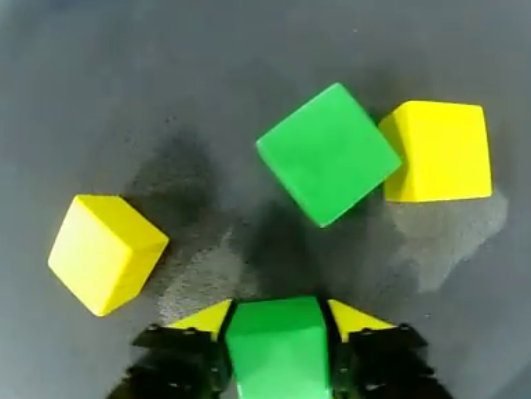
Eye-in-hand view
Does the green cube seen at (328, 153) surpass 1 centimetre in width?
yes
